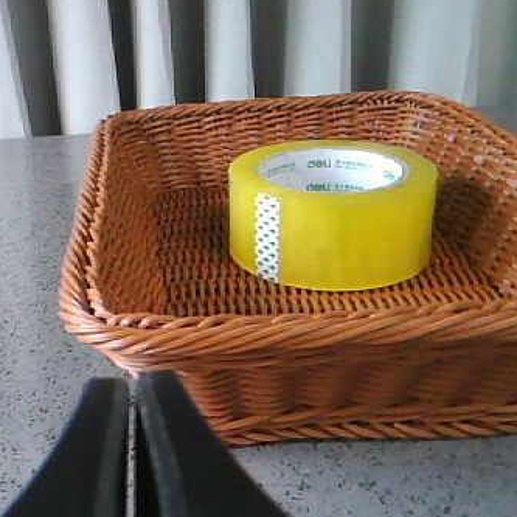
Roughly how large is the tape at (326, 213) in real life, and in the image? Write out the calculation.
Actual size ~ 10.8 cm
Opposite edges: (230, 215), (432, 215)
Size in the image = 432 - 230 = 202 px
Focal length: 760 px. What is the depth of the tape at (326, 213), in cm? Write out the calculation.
Depth = focal length * actual size / size in the image = 760 * 10.8 / 202 = 40.6 cm
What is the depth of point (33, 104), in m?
0.779
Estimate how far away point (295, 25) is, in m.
0.744
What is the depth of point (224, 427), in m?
0.307
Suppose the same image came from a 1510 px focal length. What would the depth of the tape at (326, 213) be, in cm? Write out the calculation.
Depth = focal length * actual size / size in the image = 1510 * 10.8 / 202 = 80.7 cm
